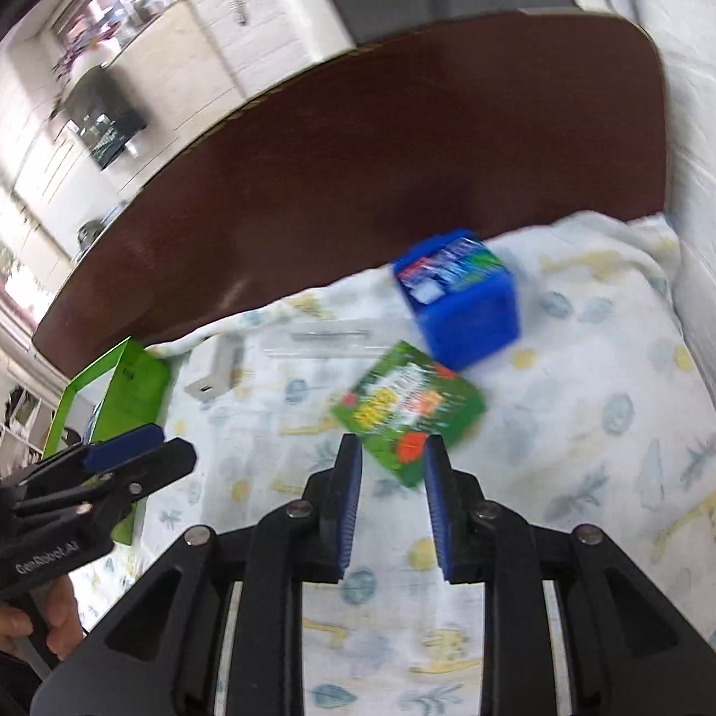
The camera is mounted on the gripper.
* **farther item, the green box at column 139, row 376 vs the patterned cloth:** the green box
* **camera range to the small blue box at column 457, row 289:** 6 inches
